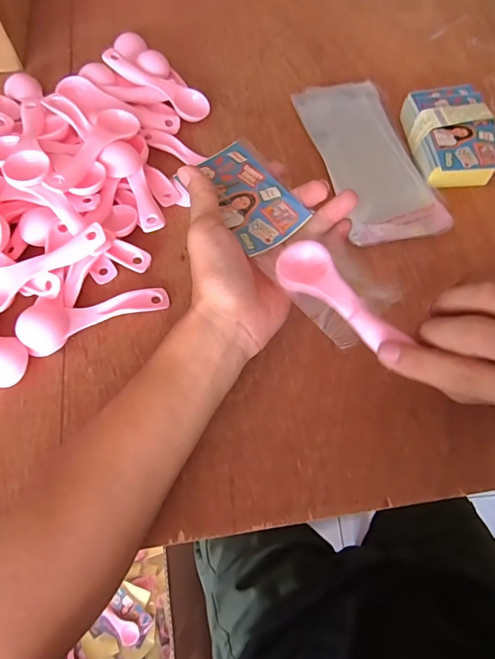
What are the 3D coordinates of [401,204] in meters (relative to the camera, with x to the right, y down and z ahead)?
(0.142, -0.115, 0.387)

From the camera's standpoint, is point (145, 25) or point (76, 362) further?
point (145, 25)

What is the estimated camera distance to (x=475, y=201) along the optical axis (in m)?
0.401

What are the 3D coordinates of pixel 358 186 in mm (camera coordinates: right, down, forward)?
(105, -136, 396)

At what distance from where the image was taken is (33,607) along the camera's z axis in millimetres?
210

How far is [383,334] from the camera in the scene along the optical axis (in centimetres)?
25.9

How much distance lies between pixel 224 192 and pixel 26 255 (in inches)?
7.21

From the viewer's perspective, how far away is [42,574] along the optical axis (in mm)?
215

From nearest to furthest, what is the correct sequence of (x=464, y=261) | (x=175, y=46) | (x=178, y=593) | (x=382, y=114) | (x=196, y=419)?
(x=196, y=419) → (x=464, y=261) → (x=382, y=114) → (x=175, y=46) → (x=178, y=593)

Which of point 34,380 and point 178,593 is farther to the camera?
point 178,593

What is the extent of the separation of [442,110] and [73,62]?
408 millimetres

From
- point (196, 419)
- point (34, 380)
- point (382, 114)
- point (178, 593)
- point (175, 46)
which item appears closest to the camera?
point (196, 419)

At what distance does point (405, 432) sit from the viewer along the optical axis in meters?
0.309

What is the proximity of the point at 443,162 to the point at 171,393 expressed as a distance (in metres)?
0.315

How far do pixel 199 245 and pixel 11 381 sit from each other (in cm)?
17.8

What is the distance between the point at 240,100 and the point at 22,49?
25.9 cm

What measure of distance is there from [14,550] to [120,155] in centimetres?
30.3

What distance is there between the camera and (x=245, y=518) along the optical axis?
0.286 m

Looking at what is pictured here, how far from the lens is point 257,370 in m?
0.328

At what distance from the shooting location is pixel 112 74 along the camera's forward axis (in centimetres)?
42.5

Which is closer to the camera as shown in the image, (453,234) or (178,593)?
(453,234)

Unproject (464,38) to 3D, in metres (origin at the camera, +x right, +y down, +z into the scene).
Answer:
(0.260, -0.349, 0.501)

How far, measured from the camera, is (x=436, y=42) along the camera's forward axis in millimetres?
500
